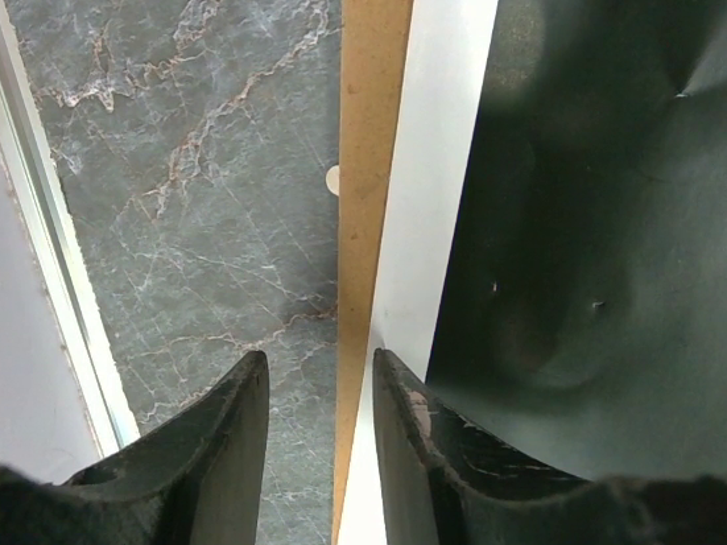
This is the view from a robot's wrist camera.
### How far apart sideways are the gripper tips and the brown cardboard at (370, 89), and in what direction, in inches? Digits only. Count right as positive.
0.5

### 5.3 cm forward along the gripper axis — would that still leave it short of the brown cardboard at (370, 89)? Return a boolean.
False

